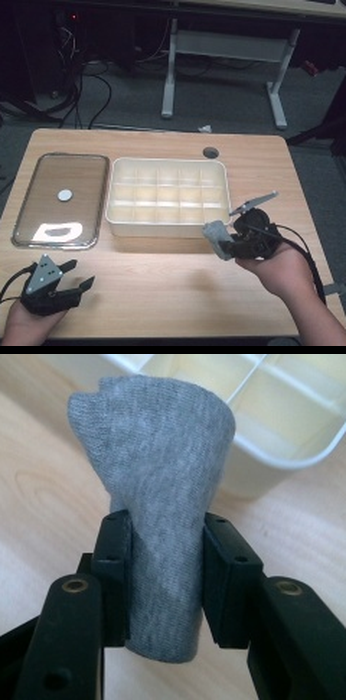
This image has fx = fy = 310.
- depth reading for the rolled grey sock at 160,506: 9.1 centimeters
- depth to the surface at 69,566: 21.6 centimeters
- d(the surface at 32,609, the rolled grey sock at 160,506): 16.4 centimeters
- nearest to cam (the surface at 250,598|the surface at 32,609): the surface at 250,598
